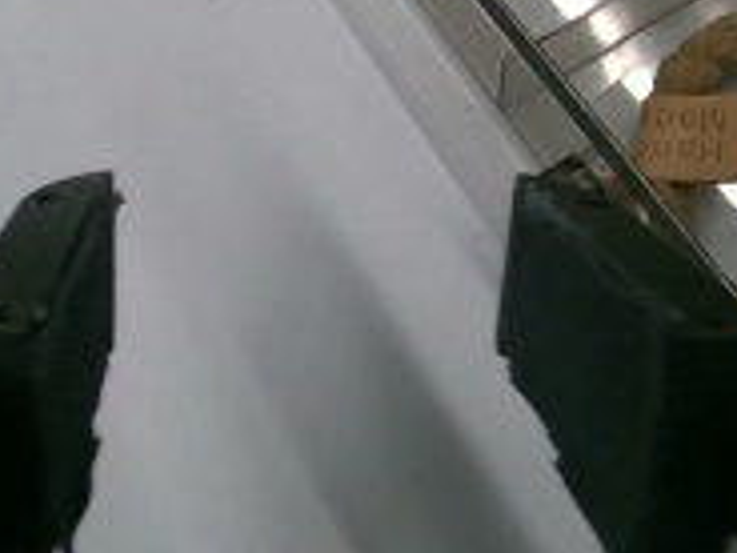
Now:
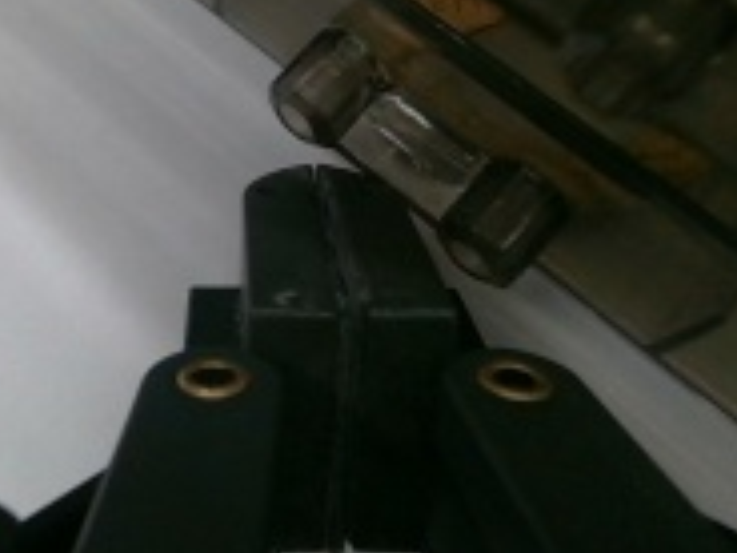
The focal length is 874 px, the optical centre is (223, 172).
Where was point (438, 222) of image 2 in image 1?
on the gripper
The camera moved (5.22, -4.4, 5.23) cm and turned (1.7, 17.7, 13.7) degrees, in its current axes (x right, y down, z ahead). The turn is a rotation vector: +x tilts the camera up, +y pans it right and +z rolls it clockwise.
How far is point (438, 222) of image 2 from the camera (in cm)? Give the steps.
In image 1: it moves with the camera, so can't triangulate
Depth ≈ 8.8 cm
